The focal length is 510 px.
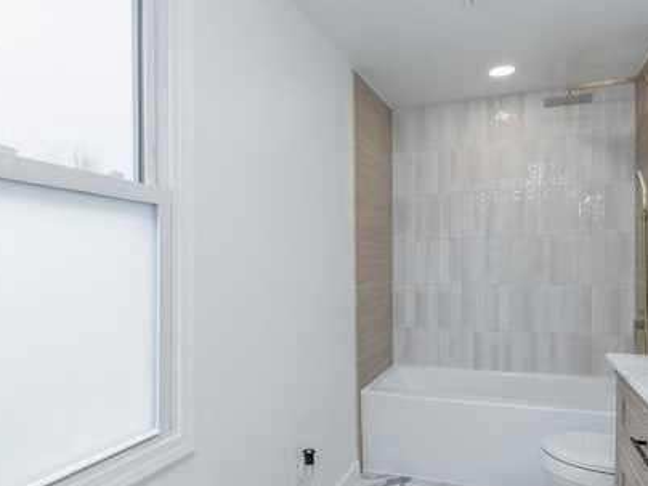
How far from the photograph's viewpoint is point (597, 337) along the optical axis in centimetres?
328

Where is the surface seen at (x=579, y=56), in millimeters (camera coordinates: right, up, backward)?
(1434, 1041, -2758)

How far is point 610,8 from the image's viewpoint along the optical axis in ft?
7.24

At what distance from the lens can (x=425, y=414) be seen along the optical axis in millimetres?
2934

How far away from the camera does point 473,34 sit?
8.19 ft

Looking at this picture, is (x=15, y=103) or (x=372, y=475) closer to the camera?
(x=15, y=103)

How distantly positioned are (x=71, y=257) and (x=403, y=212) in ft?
9.34

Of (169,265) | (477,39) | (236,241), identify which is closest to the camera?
(169,265)

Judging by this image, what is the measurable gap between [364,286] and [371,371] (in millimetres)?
561

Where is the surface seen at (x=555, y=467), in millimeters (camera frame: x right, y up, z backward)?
(940, -908, -2019)

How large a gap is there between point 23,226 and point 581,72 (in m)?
3.09

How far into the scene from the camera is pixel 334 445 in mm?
2660

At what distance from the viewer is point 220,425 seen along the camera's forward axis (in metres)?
1.68

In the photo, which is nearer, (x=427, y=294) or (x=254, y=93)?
(x=254, y=93)

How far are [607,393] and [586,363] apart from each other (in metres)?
0.22

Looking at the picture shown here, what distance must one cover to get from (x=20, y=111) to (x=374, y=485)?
2.57 m

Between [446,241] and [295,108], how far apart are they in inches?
71.9

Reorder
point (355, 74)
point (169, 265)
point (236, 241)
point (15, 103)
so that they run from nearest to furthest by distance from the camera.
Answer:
point (15, 103) → point (169, 265) → point (236, 241) → point (355, 74)

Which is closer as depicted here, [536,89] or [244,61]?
[244,61]

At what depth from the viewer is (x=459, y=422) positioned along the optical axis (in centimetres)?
286

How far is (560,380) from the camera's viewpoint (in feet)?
10.8

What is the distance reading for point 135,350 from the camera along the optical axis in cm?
142

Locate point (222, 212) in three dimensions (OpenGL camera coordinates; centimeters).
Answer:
(-33, 10, -170)
